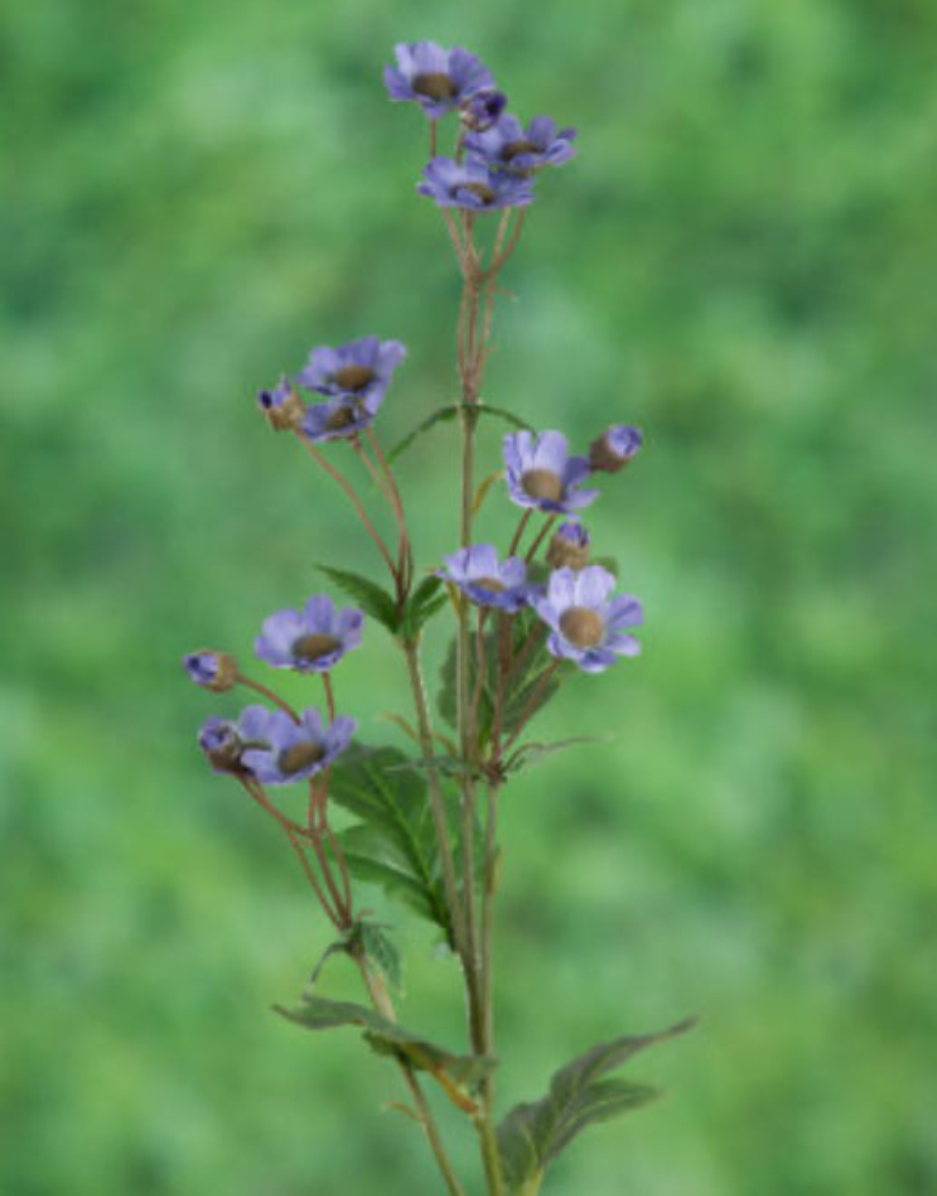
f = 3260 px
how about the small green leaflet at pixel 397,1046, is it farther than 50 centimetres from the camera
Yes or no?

Yes.

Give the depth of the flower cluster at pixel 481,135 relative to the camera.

The flower cluster at pixel 481,135 sits about 108.0 centimetres away.

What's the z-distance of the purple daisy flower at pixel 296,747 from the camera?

The purple daisy flower at pixel 296,747 sits about 105.0 centimetres away.

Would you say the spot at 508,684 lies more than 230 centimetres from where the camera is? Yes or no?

No.

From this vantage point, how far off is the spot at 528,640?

It's 111.5 centimetres away.

